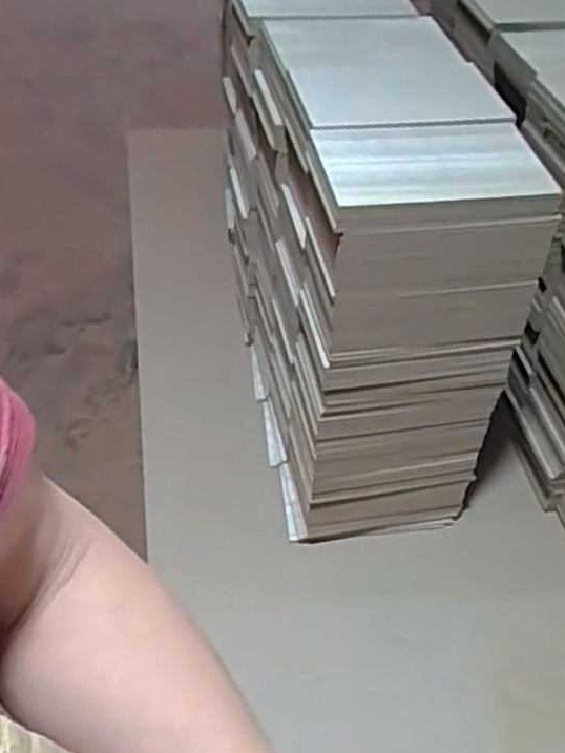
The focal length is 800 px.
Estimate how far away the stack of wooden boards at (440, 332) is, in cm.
70.4
